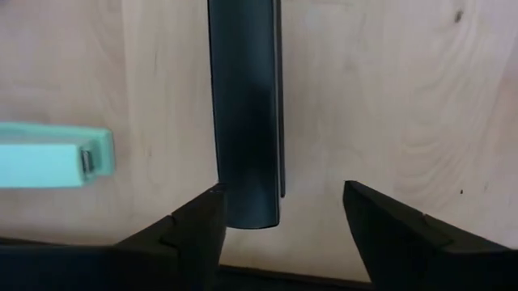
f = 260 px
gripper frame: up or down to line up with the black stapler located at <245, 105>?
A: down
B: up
B
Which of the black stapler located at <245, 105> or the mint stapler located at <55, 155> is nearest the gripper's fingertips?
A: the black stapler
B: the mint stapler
A
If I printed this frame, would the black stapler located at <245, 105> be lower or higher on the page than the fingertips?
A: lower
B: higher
B
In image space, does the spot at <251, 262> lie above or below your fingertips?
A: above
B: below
B
